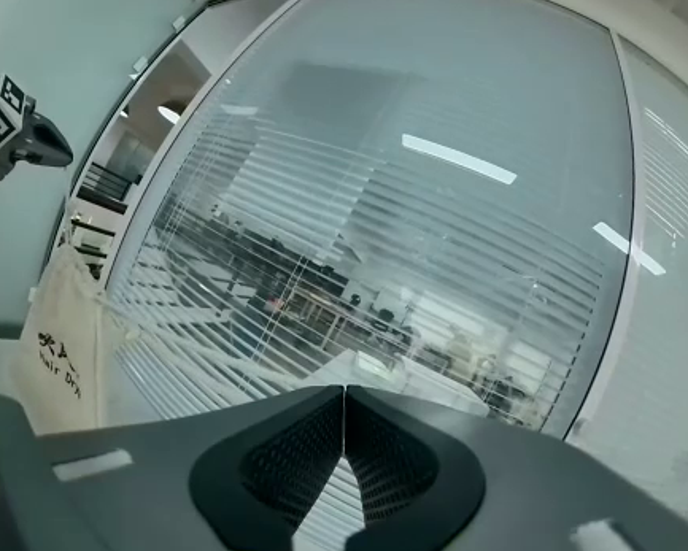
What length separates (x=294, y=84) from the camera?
509 millimetres

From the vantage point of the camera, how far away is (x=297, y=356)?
15.77 inches

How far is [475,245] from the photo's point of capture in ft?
1.176

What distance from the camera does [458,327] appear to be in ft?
1.133

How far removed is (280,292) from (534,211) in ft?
1.548

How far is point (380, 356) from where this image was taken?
1.208 ft

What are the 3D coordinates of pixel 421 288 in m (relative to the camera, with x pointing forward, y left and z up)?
(0.371, -0.124, -0.020)

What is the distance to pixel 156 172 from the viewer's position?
0.546 metres

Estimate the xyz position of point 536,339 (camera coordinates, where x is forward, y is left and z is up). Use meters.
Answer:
(0.307, -0.298, -0.100)

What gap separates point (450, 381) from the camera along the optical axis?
1.093ft

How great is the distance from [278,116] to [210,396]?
25.05 inches

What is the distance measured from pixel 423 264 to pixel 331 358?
216 millimetres

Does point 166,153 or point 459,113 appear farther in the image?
point 166,153

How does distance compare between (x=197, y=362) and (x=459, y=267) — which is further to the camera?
(x=197, y=362)

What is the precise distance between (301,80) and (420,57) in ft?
0.983

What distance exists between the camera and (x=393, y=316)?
375mm

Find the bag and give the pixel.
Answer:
(61, 342)

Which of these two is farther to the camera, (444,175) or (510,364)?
(444,175)
